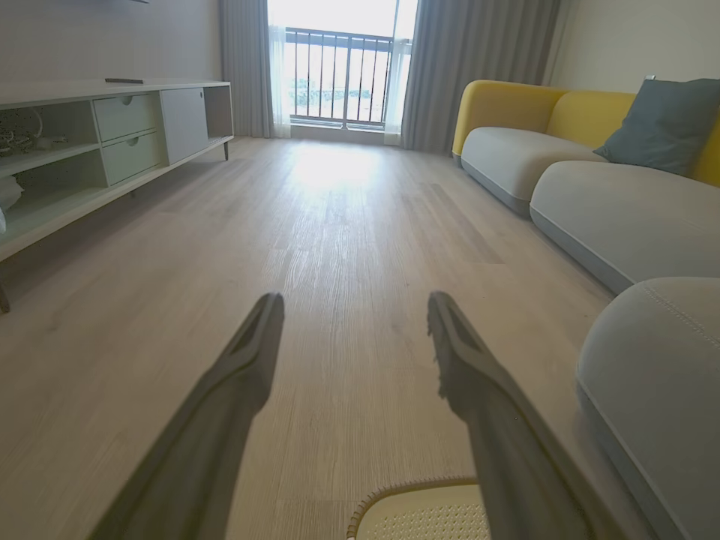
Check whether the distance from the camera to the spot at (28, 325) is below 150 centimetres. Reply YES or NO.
YES
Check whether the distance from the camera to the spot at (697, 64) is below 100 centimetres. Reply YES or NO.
NO
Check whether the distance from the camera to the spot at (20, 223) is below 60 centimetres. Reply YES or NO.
NO
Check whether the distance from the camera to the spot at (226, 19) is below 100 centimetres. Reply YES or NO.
NO
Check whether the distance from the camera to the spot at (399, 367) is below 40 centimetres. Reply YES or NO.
NO
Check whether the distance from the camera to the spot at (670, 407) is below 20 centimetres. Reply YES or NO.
NO
